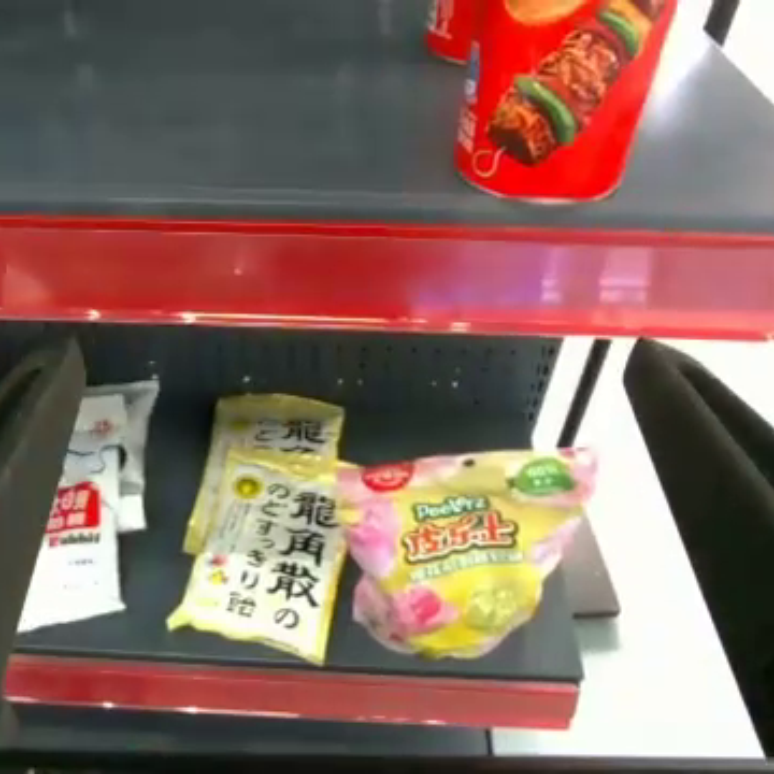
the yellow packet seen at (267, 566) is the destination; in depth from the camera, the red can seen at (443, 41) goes farther
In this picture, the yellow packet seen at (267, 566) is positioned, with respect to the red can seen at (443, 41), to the left.
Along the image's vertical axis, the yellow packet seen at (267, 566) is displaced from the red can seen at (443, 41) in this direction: down.
